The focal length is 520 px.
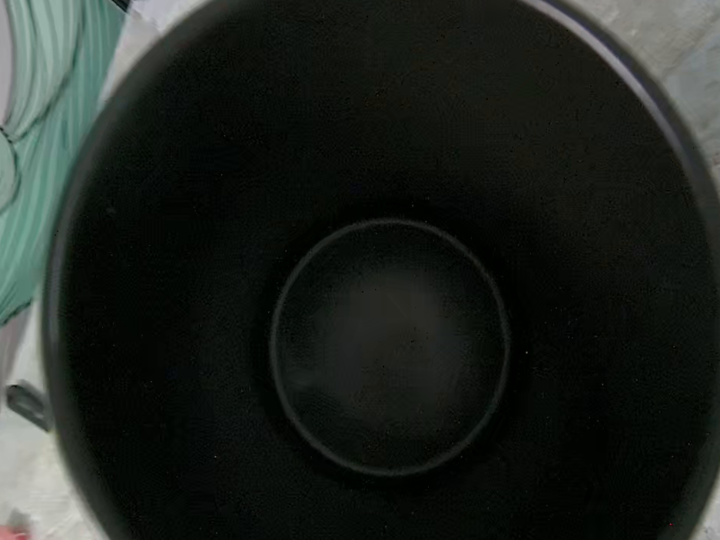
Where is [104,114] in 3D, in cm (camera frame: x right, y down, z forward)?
(-3.1, -1.8, 6.6)

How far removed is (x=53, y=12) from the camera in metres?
0.602

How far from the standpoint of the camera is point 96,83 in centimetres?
64.8

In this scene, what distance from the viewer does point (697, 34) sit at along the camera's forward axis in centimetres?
30.8

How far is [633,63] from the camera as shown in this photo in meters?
0.066

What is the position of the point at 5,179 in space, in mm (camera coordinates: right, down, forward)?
(-376, -88, 576)

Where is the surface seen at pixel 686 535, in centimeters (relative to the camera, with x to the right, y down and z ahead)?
(3.9, 3.0, 5.9)

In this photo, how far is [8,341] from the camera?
23.23 inches

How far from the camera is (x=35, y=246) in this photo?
1.986 ft

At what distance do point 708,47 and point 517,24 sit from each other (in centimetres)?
30.9

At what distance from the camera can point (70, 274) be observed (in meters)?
0.066

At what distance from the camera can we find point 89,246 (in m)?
0.068

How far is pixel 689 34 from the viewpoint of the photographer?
0.310 meters
